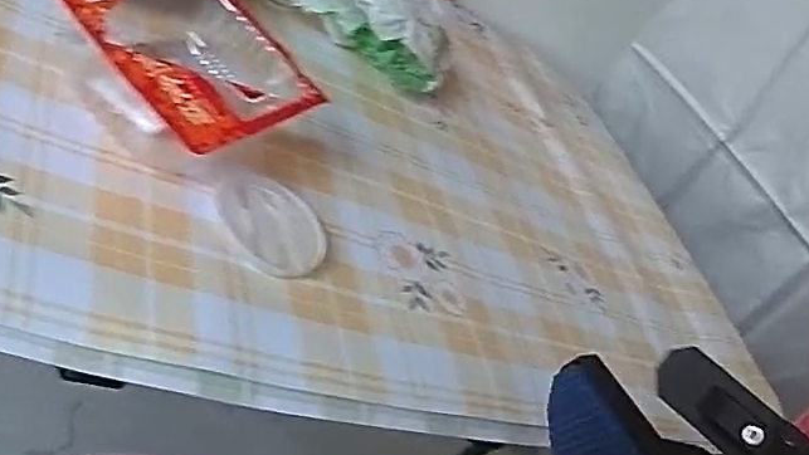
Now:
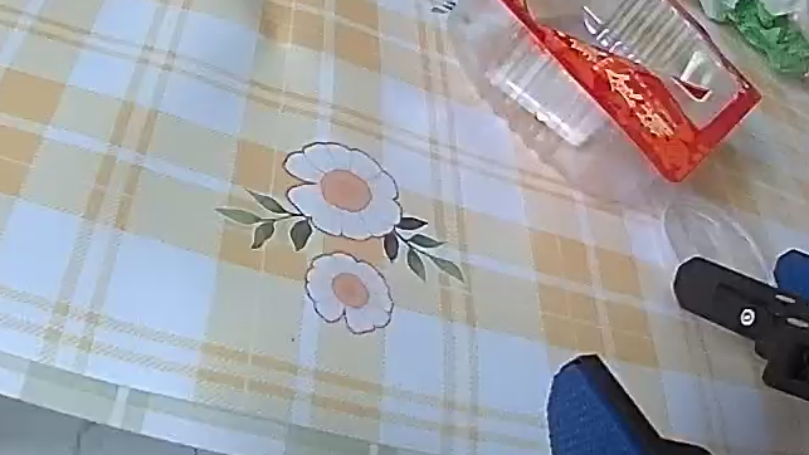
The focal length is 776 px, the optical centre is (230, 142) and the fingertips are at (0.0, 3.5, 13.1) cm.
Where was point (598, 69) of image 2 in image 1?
[153, 76]
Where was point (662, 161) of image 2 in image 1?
[191, 139]
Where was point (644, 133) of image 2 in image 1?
[182, 120]
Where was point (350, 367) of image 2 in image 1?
out of view
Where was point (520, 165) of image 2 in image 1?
[99, 146]
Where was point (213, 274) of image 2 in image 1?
out of view
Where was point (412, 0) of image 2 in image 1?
[41, 26]
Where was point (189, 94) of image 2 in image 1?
out of view
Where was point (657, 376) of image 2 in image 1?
[191, 295]
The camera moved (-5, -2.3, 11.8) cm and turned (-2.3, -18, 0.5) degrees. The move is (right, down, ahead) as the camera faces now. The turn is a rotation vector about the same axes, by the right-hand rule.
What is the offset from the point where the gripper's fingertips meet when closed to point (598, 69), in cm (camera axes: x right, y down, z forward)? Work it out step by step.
In image 1: (153, 76)
Lens distortion: too large to triangulate
Depth ~ 25.6 cm
Right of the camera ~ 13.2 cm
Down from the camera ~ -2.6 cm
Offset = (right, down, depth) - fingertips = (13.2, -2.6, 25.6) - (0.0, 3.5, 13.1) = (13.2, -6.1, 12.5) cm
Would the fingertips close on that exact spot? no
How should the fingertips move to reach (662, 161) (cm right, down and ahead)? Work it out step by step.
In image 1: (191, 139)
Lens distortion: too large to triangulate
Depth ~ 23.1 cm
Right of the camera ~ 14.4 cm
Down from the camera ~ 0.6 cm
Offset = (right, down, depth) - fingertips = (14.4, 0.6, 23.1) - (0.0, 3.5, 13.1) = (14.4, -2.9, 10.0) cm
Would the fingertips close on that exact spot? no
